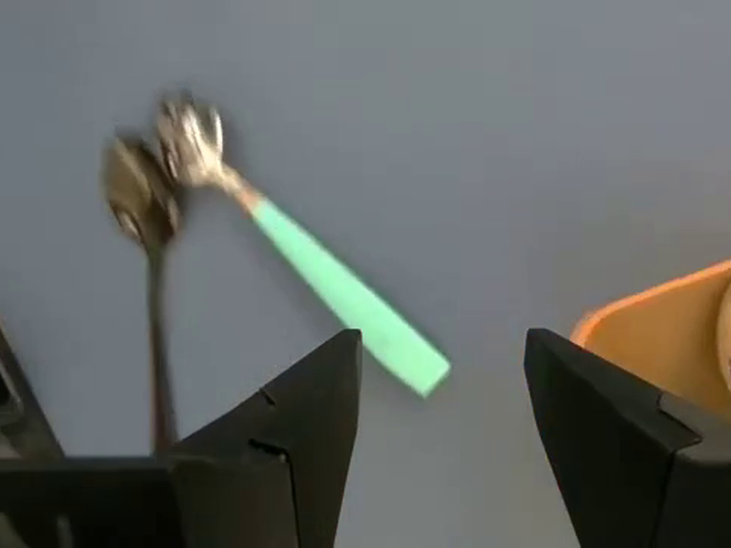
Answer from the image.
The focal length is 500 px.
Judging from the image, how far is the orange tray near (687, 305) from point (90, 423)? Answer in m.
Roughly 0.286 m.

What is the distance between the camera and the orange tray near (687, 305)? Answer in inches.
7.2 in, roughly.

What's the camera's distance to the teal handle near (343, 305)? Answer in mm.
Estimated at 220 mm.

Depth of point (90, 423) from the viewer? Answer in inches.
It's roughly 10.5 in from the lens.

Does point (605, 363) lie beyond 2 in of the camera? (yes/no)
Yes

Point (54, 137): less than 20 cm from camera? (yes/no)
No

